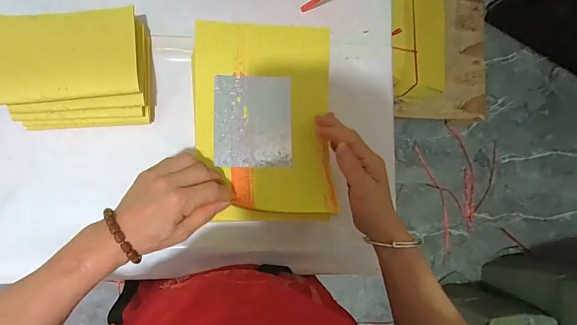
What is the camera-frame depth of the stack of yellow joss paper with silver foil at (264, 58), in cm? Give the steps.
Edge pixels: (264, 25), (264, 221)
Actual span across the line of sight ≈ 21.7 cm
Span in the image = 221 − 25 = 196 px
Focal length ≈ 320 px
Depth = focal length × actual span / span in the image = 320 × 21.7 / 196 = 35.4 cm
